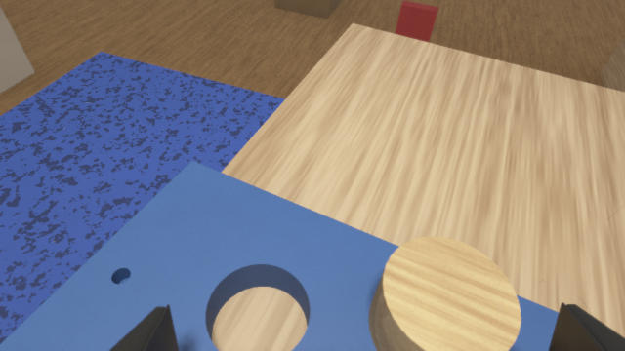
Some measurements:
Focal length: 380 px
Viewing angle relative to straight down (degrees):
44 deg
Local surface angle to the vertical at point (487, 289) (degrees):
90 deg
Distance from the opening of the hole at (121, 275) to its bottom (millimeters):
8 mm
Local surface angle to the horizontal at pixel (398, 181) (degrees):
0 deg
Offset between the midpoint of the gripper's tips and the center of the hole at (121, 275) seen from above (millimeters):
97 mm
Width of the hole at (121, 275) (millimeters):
7 mm
